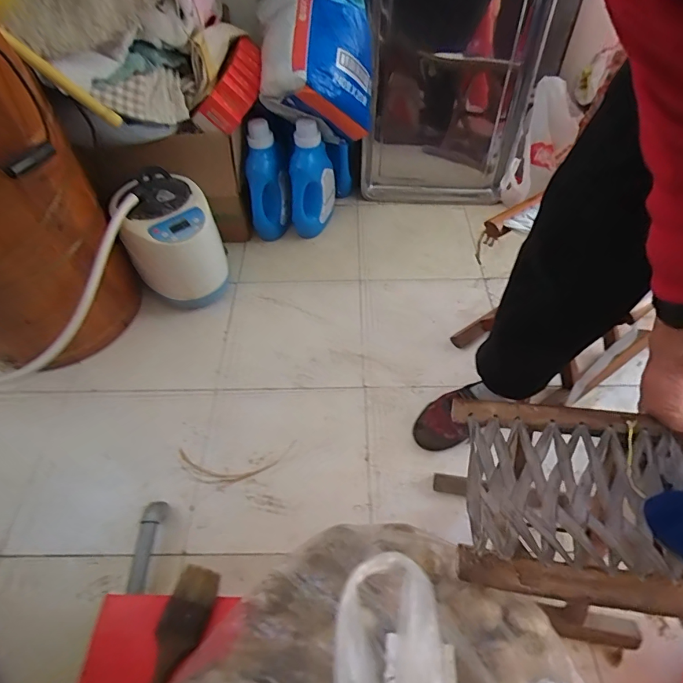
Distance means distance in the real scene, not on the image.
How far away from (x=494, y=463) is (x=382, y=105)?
96.4cm

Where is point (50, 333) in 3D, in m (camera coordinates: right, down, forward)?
(-0.534, -0.015, 0.776)

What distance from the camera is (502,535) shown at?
0.425 m

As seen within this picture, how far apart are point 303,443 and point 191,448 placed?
0.207m

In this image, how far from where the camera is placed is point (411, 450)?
755 millimetres

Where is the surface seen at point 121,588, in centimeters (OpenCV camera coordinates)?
(-32.9, 36.9, 63.1)

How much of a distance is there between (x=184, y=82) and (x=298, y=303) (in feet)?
1.613

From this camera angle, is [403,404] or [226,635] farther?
[403,404]

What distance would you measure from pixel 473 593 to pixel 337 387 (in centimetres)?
46.8

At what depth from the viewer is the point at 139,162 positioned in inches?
32.36

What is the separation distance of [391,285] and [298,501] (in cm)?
54.5

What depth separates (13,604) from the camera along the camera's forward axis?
0.605 m

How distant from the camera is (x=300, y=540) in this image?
674 mm

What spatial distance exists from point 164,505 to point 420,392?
0.490 metres

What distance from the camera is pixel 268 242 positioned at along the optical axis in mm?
1107

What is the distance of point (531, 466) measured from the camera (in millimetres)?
483

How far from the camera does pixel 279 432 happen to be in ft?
2.598

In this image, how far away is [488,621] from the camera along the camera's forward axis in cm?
40.2

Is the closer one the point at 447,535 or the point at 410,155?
the point at 447,535

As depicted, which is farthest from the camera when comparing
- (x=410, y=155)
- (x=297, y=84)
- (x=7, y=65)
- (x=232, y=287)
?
(x=410, y=155)

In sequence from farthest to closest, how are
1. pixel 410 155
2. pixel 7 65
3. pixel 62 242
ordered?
pixel 410 155, pixel 62 242, pixel 7 65

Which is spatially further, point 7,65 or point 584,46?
point 584,46

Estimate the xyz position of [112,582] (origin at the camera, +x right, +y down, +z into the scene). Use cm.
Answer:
(-34.7, 36.4, 63.9)
